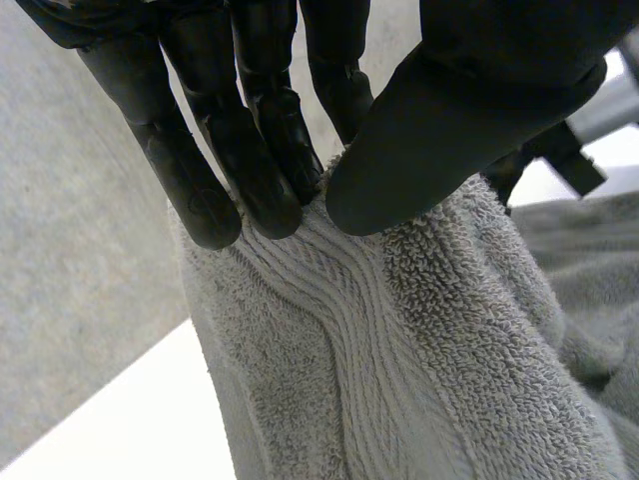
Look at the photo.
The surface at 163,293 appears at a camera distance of 27.3 inches.
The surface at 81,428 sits 22.6 inches from the camera.
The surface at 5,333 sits 22.3 inches from the camera.
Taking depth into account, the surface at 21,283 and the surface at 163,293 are 8.1 inches apart.
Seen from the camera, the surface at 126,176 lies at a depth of 25.2 inches.
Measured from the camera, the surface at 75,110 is 23.2 inches away.
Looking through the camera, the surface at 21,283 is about 22.5 inches away.
